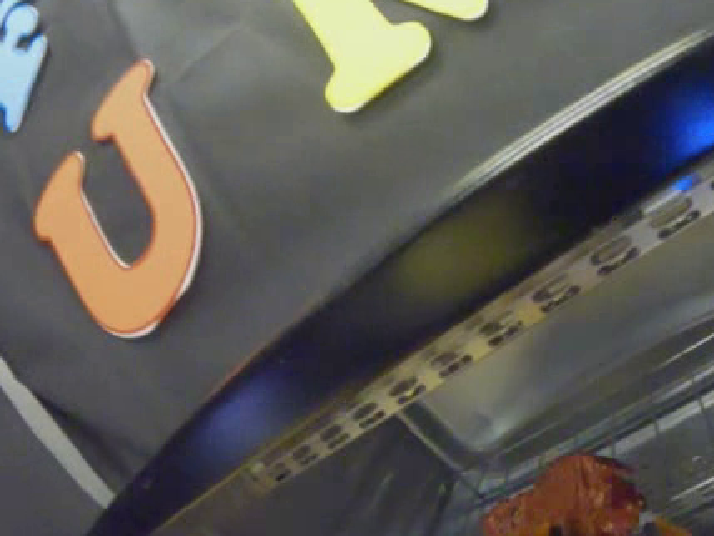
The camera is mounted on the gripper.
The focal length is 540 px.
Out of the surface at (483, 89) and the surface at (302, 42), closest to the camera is the surface at (483, 89).
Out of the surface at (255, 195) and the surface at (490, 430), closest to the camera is the surface at (490, 430).
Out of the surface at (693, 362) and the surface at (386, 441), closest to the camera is the surface at (693, 362).
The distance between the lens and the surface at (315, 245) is five hundred twenty millimetres.
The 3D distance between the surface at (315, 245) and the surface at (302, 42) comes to two hundred thirty-six millimetres.
